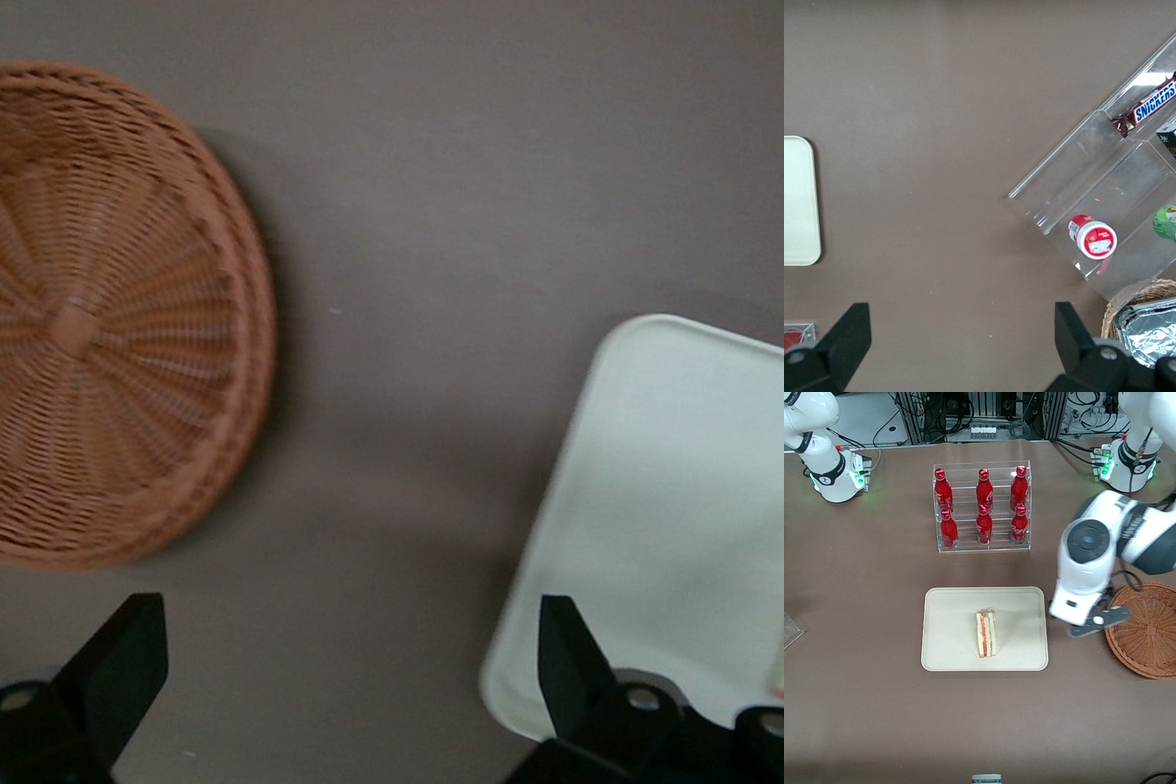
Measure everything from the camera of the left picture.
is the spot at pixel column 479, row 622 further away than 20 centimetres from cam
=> yes
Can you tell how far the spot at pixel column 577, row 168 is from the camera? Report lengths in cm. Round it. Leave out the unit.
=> 36
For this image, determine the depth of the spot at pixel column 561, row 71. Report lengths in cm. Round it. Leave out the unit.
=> 35
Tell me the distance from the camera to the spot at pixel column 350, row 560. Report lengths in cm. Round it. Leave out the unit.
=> 40
